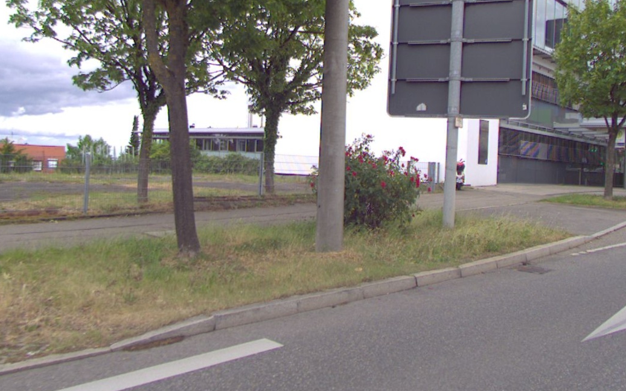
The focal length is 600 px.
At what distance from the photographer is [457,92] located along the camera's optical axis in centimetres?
1181

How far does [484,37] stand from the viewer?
466 inches

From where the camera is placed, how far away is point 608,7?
21.0 metres

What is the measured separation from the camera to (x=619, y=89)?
20897 millimetres

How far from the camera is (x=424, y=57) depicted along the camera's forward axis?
482 inches

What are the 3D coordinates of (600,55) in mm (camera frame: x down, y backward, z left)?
(-4649, -20913, -9830)

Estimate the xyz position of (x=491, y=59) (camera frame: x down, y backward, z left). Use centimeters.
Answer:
(-258, -1188, -349)

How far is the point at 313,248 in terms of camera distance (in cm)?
838

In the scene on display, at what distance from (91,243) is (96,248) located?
470 mm

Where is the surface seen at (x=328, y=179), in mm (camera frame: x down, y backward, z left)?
(-218, -8309, -197)

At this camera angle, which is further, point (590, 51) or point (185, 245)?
point (590, 51)

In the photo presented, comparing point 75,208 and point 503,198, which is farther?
point 503,198

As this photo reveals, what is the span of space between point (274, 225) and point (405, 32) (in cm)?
486

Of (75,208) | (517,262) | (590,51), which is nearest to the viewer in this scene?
(517,262)

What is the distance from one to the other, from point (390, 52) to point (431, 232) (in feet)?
12.9

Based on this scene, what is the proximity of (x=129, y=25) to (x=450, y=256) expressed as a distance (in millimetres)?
7508

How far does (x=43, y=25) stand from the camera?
41.1 ft

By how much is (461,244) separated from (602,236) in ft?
14.5

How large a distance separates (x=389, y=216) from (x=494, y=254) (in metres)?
2.14

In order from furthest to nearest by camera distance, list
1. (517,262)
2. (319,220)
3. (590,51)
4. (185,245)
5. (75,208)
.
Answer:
(590,51)
(75,208)
(517,262)
(319,220)
(185,245)

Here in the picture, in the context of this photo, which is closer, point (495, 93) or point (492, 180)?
point (495, 93)

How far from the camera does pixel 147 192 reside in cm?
1732

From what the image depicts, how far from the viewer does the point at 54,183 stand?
66.8 ft
